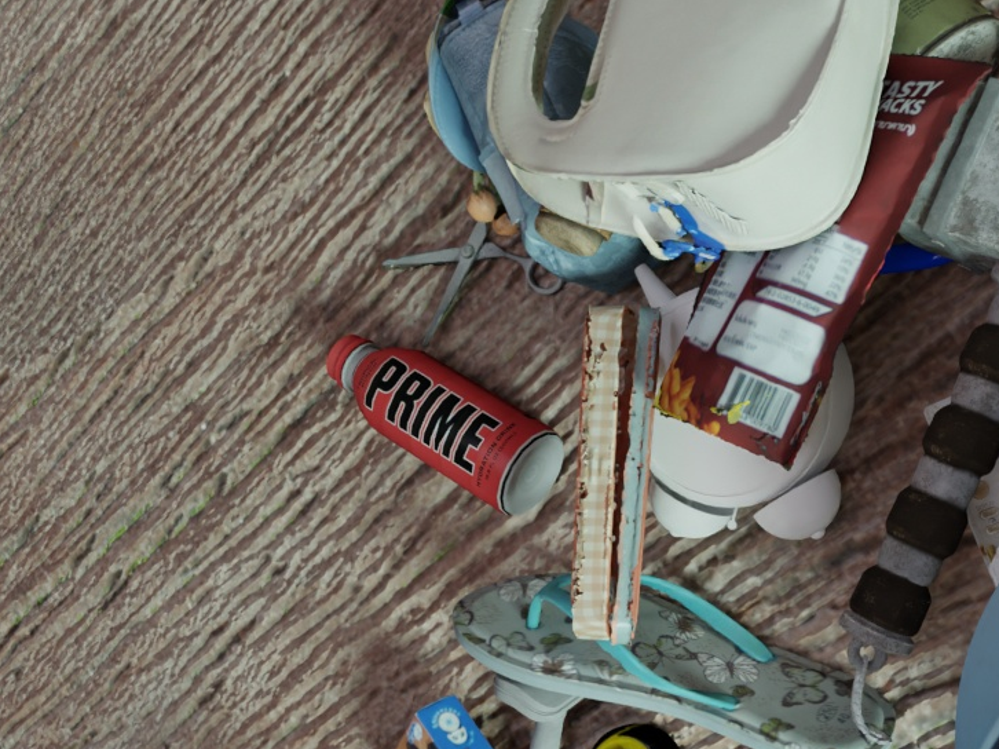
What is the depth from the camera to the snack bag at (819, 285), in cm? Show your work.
Edges: (917, 55), (721, 441)
True size across the view ≈ 21.5 cm
Apparent size = √((917 - 721)² + (441 - 55)²) = 433 px
Focal length ≈ 1260 px
Depth = focal length × true size / apparent size = 1260 × 21.5 / 433 = 62.6 cm
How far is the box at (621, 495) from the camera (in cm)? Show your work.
Edges: (623, 305), (600, 642)
True size across the view ≈ 18.2 cm
Apparent size = √((623 - 600)² + (642 - 305)²) = 338 px
Depth = focal length × true size / apparent size = 1260 × 18.2 / 338 = 67.8 cm
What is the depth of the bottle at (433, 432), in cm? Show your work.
Edges: (328, 352), (553, 487)
True size across the view ≈ 17.2 cm
Apparent size = √((553 - 328)² + (487 - 352)²) = 262 px
Depth = focal length × true size / apparent size = 1260 × 17.2 / 262 = 82.7 cm
